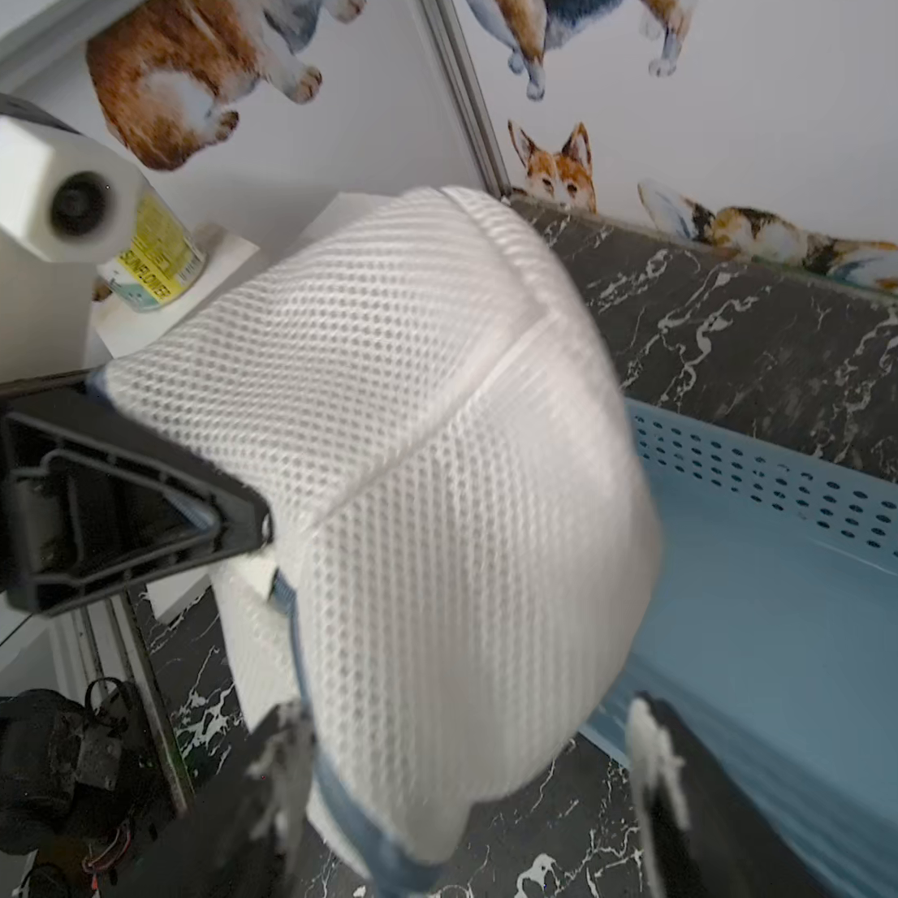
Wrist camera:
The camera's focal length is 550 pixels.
**Is the blue basket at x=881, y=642 sitting left or right of the fingertips?**
To line up with the blue basket, the gripper must shift right.

**How far ahead of the fingertips is the blue basket, measured along the gripper's pointing direction?**
The along-axis distance from the fingertips to the blue basket works out to 19.6 centimeters.

